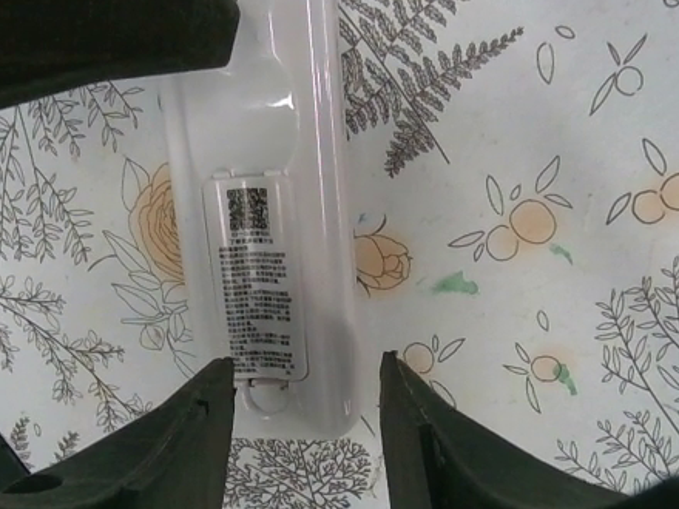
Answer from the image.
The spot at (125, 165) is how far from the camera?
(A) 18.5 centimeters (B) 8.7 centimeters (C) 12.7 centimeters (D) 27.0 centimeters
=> A
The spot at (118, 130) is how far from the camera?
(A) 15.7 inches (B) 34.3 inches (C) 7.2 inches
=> C
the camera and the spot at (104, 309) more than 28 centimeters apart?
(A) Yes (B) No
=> B
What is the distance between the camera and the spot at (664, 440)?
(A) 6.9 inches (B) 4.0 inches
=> A
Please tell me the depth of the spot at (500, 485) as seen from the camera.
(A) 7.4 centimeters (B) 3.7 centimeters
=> A
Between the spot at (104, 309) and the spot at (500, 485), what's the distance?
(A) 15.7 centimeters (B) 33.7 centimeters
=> A
